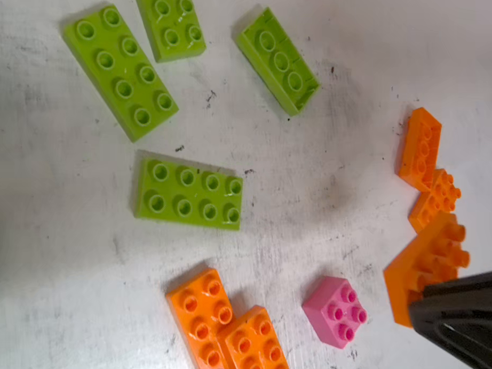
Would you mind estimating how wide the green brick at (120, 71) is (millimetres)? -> 32 millimetres.
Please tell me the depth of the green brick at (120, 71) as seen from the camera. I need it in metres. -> 0.190 metres.
